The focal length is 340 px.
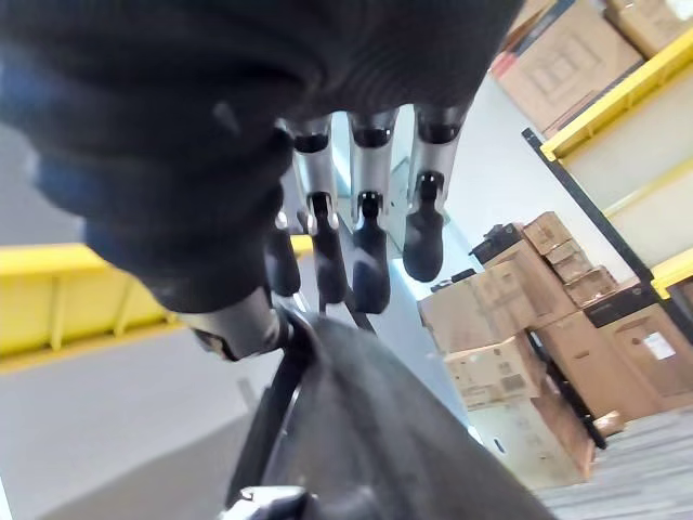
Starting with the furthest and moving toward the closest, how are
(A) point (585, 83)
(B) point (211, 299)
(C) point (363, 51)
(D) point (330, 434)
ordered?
(A) point (585, 83)
(D) point (330, 434)
(B) point (211, 299)
(C) point (363, 51)

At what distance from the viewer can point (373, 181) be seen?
0.548 feet

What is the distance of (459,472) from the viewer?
99 millimetres

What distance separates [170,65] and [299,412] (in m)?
0.108

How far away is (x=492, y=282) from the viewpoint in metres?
1.499

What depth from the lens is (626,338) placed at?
1.435 meters

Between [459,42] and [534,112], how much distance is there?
1.556 m

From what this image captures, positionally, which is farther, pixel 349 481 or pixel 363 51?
pixel 349 481

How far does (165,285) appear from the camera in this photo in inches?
3.17

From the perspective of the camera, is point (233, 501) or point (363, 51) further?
point (233, 501)

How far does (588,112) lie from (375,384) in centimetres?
135.4

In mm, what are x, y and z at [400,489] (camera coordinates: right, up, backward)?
(19, -57, -92)

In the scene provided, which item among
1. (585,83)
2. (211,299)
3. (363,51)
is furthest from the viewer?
(585,83)

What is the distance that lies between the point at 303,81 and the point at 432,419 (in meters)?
0.108

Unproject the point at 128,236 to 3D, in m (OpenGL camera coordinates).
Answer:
(-0.039, 0.008, -0.066)

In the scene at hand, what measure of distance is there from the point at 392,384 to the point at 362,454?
32 millimetres

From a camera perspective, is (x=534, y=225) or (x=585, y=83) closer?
(x=585, y=83)

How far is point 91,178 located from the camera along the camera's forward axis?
61mm

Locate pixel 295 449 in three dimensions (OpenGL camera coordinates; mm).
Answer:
(-12, -58, -114)

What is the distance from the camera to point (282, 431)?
0.392 ft

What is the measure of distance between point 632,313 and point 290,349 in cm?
180.6

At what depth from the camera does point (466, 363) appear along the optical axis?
1.492 m

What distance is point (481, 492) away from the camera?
9.7 centimetres
